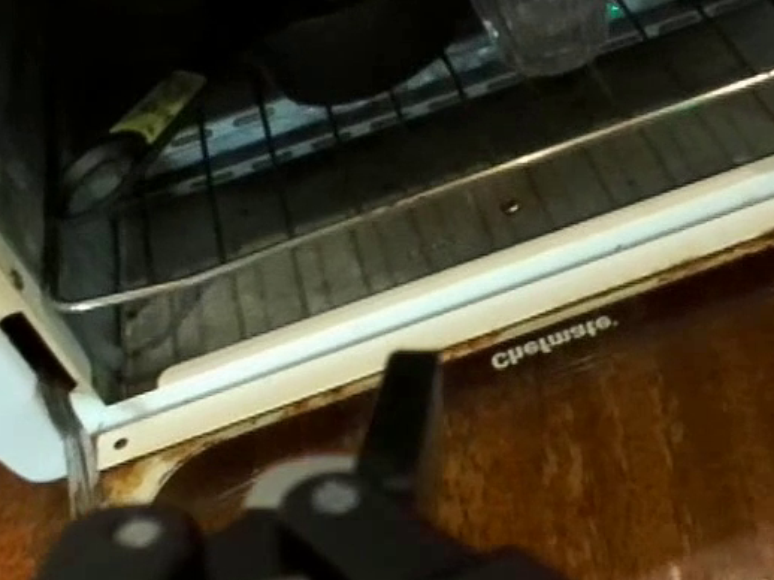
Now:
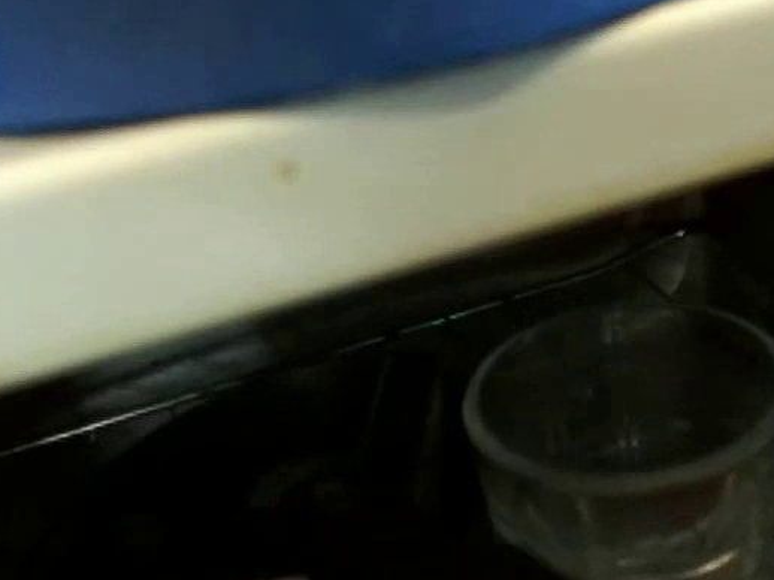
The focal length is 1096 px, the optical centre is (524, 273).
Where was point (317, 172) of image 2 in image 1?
out of view
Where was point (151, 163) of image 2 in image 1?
out of view
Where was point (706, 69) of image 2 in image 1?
out of view
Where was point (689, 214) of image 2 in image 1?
out of view
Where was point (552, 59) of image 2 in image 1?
out of view
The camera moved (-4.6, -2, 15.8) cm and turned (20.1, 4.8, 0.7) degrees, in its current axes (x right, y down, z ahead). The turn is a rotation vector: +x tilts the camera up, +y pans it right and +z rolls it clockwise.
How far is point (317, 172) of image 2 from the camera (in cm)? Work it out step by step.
In image 1: out of view, so can't triangulate
Depth ~ 7.7 cm
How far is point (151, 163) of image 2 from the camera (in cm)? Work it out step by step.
In image 1: out of view, so can't triangulate
Depth ~ 7.3 cm
